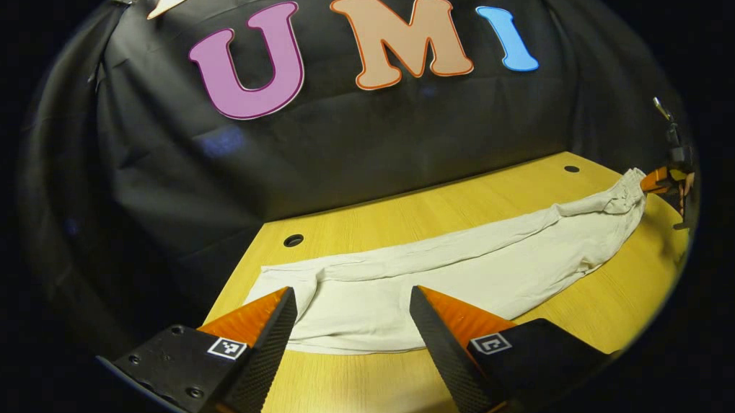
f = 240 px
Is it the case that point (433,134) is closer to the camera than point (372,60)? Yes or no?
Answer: no
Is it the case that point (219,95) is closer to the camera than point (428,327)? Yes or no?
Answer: no
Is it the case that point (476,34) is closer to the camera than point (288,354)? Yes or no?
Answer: no
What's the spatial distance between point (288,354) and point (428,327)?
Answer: 9.9 inches
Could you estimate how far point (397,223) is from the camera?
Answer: 20.8 inches
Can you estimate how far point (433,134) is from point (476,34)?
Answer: 15.0 inches
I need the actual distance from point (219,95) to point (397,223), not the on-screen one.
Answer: 22.2 inches
